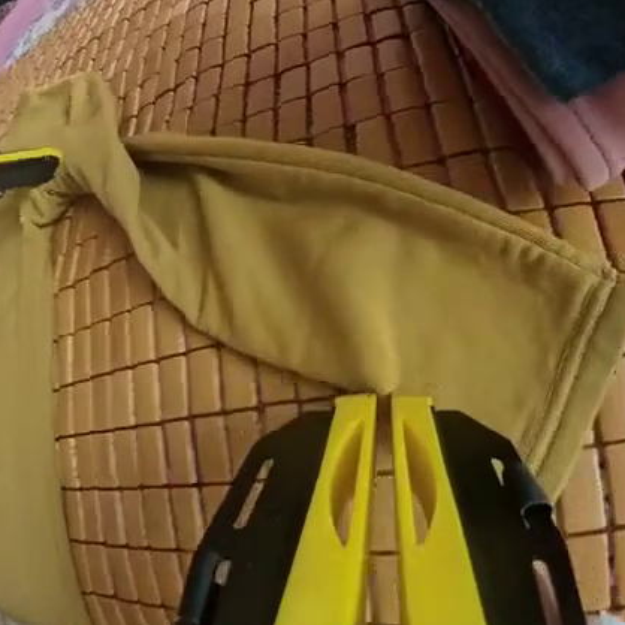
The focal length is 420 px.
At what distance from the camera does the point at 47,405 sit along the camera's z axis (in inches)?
13.15

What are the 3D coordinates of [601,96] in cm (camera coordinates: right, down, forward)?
(11.9, -10.1, 14.4)

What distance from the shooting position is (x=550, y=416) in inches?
6.98

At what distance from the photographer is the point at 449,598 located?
0.06m

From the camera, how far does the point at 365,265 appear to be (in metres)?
0.23

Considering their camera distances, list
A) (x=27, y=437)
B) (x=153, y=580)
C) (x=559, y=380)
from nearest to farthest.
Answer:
(x=559, y=380) → (x=153, y=580) → (x=27, y=437)

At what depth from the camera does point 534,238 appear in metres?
0.20

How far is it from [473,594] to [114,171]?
1.166ft

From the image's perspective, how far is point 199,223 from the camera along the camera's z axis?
0.29m

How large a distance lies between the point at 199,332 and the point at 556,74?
0.24 meters

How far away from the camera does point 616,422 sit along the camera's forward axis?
0.545 feet

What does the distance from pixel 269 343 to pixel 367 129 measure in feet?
0.49

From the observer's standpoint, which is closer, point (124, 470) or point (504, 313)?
point (504, 313)

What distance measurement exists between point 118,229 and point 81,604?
1.042ft

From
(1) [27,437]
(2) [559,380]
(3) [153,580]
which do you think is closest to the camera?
(2) [559,380]

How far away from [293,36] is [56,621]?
54.3cm

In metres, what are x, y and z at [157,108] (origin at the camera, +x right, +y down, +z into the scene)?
(-0.145, -0.191, 0.363)

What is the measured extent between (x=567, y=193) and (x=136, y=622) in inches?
16.37

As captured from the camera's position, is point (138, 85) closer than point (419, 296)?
No

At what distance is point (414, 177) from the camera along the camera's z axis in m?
0.22

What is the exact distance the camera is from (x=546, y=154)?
0.17 m

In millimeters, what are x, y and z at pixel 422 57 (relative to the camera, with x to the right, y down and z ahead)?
(69, -182, 264)

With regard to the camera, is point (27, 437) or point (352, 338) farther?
point (27, 437)
